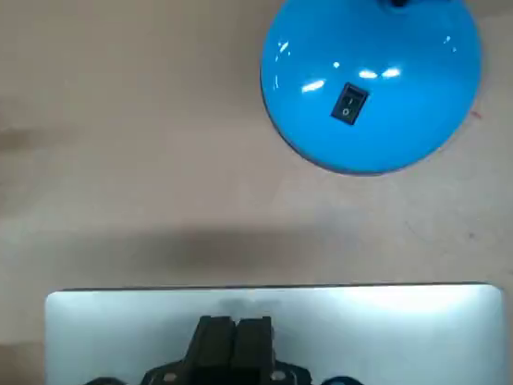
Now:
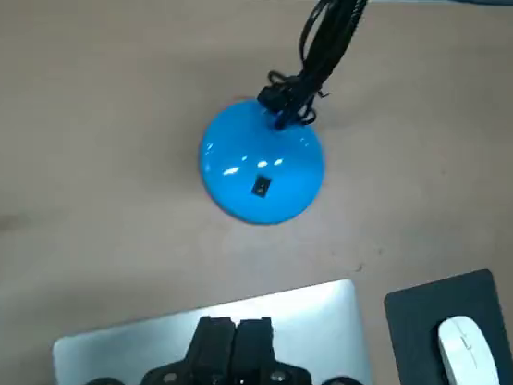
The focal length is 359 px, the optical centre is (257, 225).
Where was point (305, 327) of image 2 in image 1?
[399, 350]
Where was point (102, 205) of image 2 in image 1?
[122, 125]
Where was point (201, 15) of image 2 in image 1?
out of view
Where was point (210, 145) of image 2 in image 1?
[279, 38]
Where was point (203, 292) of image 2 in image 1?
[243, 265]
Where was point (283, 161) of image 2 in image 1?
[403, 67]
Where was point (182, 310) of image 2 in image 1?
[210, 285]
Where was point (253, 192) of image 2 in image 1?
[335, 114]
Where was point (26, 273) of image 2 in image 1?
[31, 205]
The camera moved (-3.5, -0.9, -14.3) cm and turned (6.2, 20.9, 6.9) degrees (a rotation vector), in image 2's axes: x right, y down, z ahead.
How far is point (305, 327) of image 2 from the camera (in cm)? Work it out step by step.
Match in image 1: (399, 350)
Lens distortion: small
Without the rotation = (399, 350) rotated by (-6.2, -20.9, -6.9) degrees = (280, 374)
Disparity in y = 374 - 327 = 47 px
Pixels from centre = 374 - 225 = 149 px
Depth = (focal length * move down - pixels from centre * move ahead) / disparity = (359 * (-0.9) - 149 * (-14.3)) / 47 = (-323.1 - (-2130.7)) / 47 = 1807.6 / 47 = 38.5 cm
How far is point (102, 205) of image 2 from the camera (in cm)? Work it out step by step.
Match in image 1: (122, 125)
Lens distortion: small
Without the rotation = (122, 125) rotated by (-6.2, -20.9, -6.9) degrees = (-67, 176)
Disparity in x = -67 - 102 = -169 px
Pixels from centre = -67 - 257 = -324 px
Depth = (focal length * move right - pixels from centre * move ahead) / disparity = (359 * (-3.5) - (-324) * (-14.3)) / (-169) = (-1256.5 - 4633.2) / (-169) = -5889.7 / (-169) = 34.9 cm
